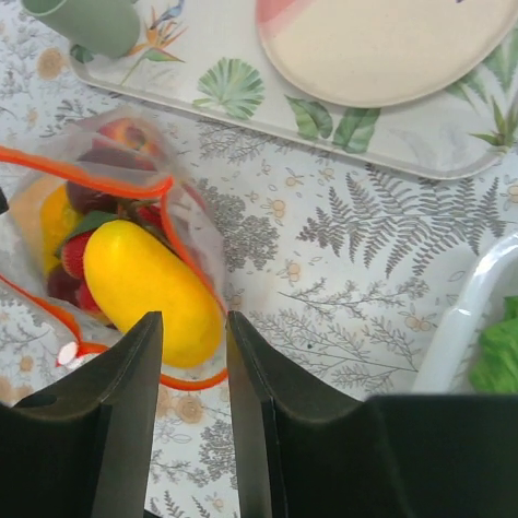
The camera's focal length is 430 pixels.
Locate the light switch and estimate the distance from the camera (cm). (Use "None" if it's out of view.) None
